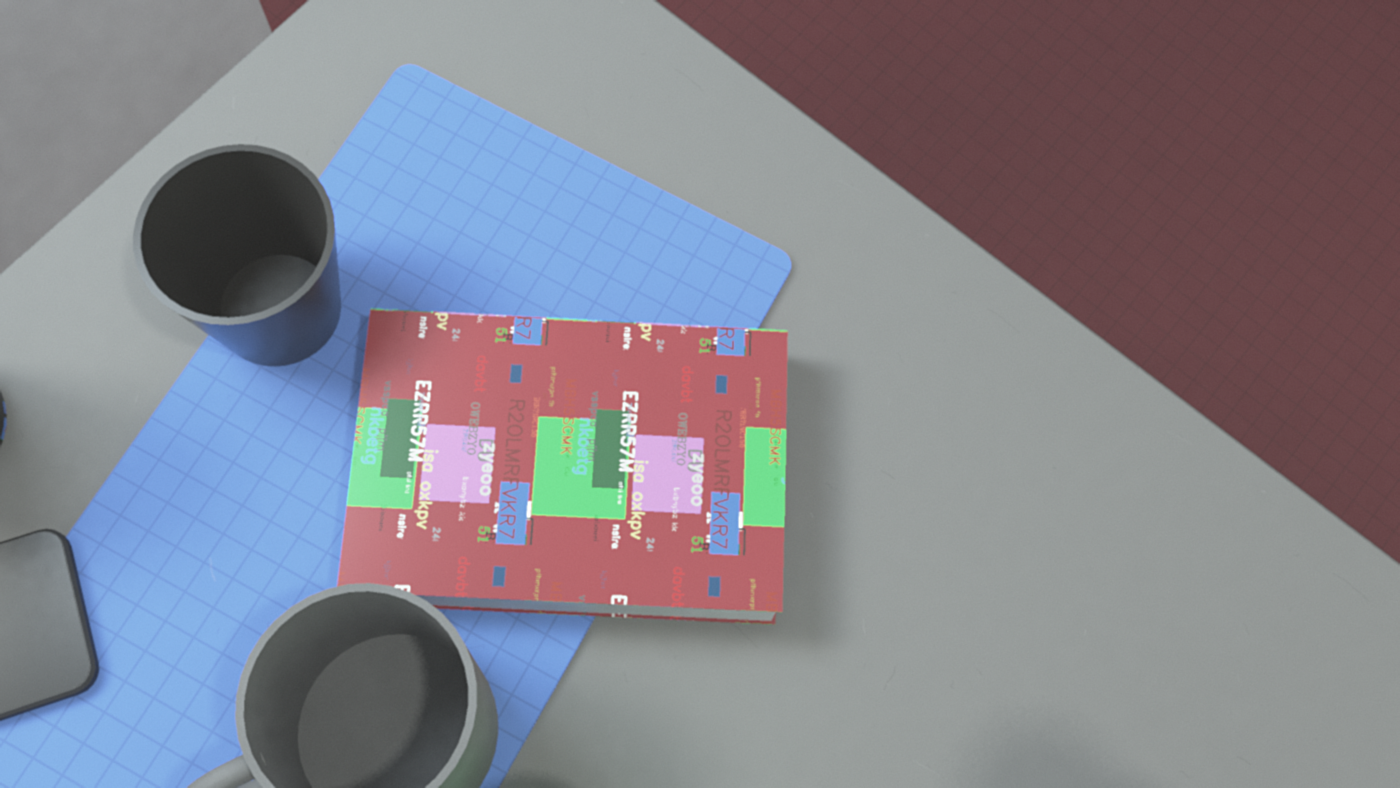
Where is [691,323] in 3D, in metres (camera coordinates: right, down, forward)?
(-0.004, -0.033, 0.686)

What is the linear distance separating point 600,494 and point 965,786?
0.653 ft

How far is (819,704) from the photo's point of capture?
2.081ft

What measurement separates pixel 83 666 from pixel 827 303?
1.193 ft

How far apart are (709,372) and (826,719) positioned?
158 mm

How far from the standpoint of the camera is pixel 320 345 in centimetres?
66.9

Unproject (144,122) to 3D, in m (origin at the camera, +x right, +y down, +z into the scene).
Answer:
(-0.467, -0.228, 1.236)

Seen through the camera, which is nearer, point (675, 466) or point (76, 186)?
point (675, 466)

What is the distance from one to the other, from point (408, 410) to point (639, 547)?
116 millimetres

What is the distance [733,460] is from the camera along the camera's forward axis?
63.4 cm

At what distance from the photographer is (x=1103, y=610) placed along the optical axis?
654 mm

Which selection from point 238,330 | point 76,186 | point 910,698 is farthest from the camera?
point 76,186

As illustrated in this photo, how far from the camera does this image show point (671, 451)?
63.4 cm

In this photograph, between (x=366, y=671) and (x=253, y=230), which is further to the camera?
(x=253, y=230)

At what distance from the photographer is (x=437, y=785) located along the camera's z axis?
1.706 feet

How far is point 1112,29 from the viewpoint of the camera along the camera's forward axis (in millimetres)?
1843

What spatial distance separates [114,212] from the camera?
69.3 centimetres

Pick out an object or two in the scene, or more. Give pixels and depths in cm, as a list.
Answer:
- book (570,466): 63.0 cm
